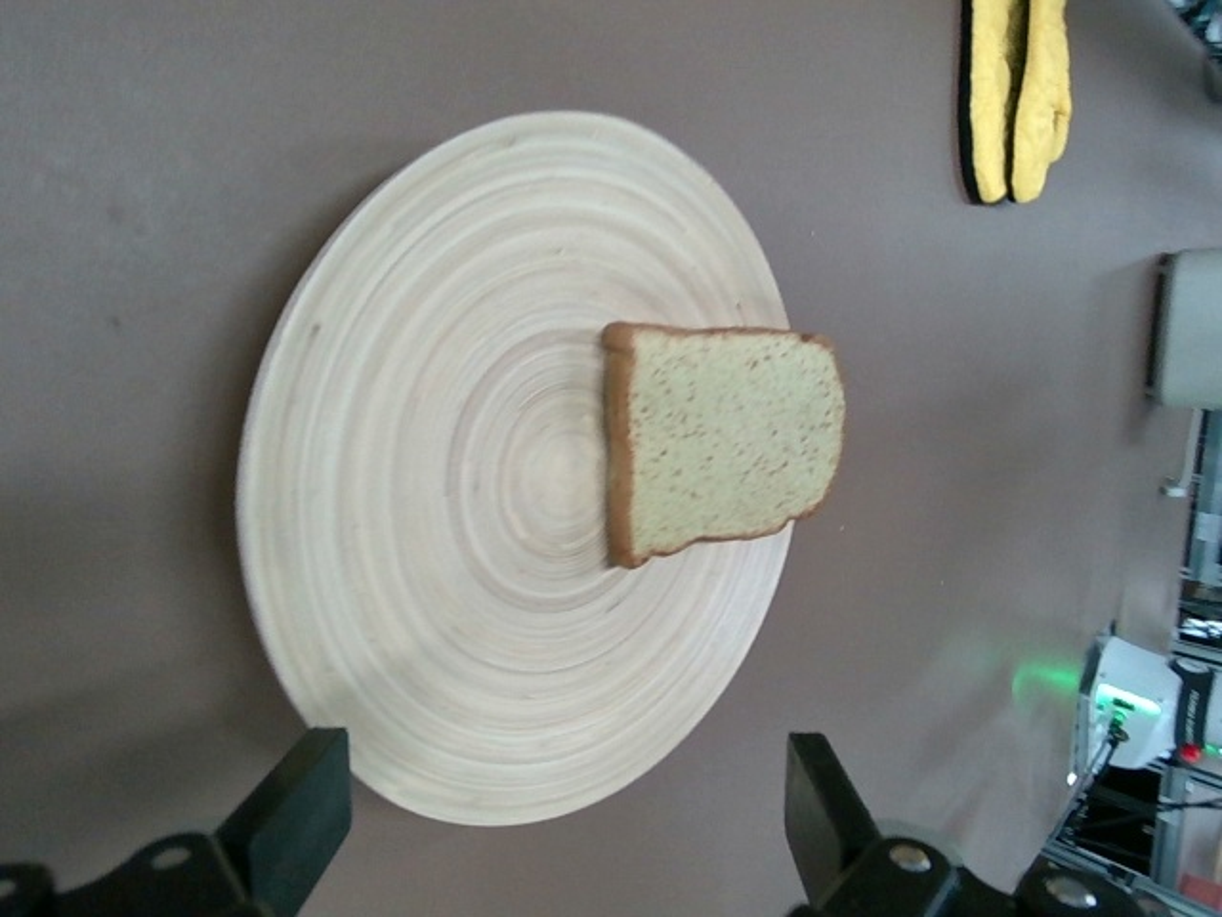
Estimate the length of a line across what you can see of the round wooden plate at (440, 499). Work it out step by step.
Actual size ≈ 28.2 cm
Edge pixels: (506, 119), (518, 824)
Size in the image = sqrt((518 - 506)^2 + (824 - 119)^2) = 705 px
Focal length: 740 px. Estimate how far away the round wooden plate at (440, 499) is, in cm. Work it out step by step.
Distance = focal length * actual size / size in the image = 740 * 28.2 / 705 = 29.6 cm
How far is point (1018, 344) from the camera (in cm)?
75.6
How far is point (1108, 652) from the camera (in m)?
1.17
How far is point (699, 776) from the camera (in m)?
0.45
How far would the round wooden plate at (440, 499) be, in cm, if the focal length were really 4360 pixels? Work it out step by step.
Distance = focal length * actual size / size in the image = 4360 * 28.2 / 705 = 174.4 cm
